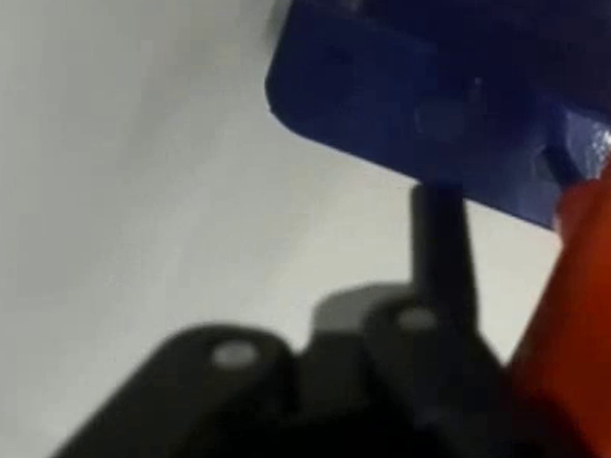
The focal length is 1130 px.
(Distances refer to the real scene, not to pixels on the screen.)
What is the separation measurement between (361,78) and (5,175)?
0.398 ft

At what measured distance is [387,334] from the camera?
0.393 ft

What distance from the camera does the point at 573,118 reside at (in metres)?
0.21

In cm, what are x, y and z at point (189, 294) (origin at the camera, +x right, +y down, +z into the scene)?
(-3.0, 1.7, 30.2)

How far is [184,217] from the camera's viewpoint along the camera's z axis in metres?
0.30

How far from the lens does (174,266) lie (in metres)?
0.30

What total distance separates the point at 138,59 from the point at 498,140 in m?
0.11

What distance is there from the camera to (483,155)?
0.22m

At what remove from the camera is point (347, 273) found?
11.59 inches

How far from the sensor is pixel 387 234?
0.29 meters

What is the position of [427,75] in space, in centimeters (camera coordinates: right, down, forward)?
(2.3, -2.9, 21.2)

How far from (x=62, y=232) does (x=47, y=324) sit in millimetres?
26

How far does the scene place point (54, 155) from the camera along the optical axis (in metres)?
0.29

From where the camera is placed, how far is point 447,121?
0.21 m

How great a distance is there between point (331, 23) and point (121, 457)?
0.12 m

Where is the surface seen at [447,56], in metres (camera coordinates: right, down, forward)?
(0.027, -0.032, 0.210)

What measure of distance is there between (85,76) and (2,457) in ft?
0.36
